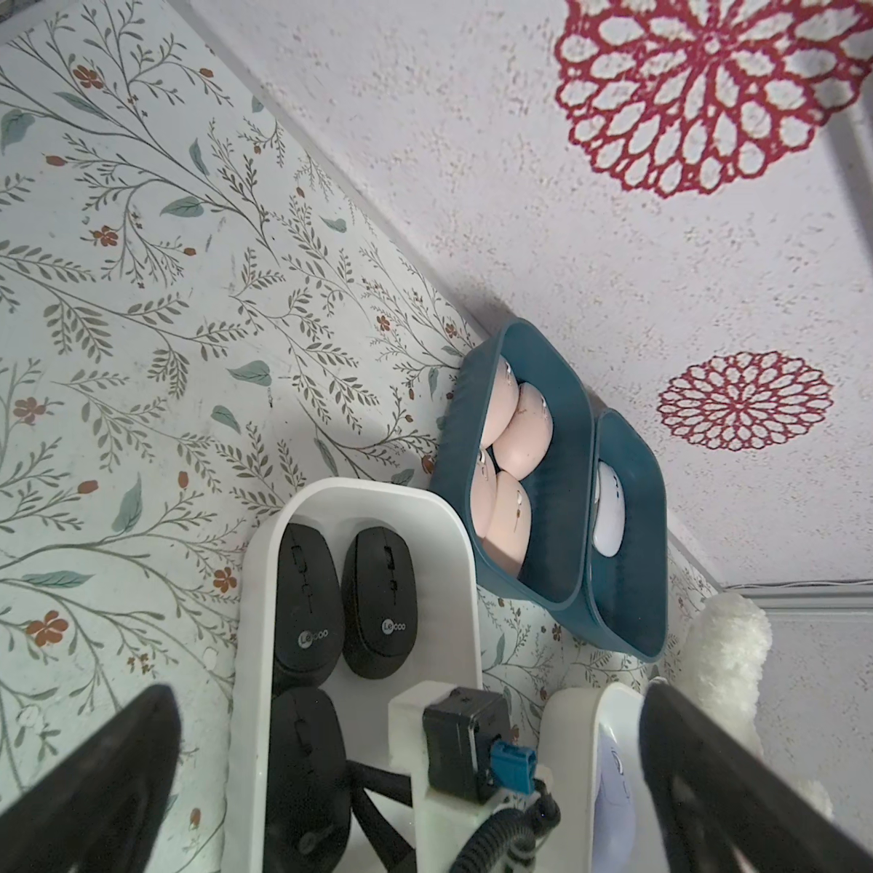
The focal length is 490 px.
If the hand keeps moving straight where it points, how far until the fingertips are level with the black mouse located at x=380, y=580 in mm? Number only. 203
Along the approach direction, how far is the white tray located at x=423, y=529 past the fingertips in mm? Number only. 241
Tell me whether the black mouse located at x=380, y=580 is left or right of the end effector. left
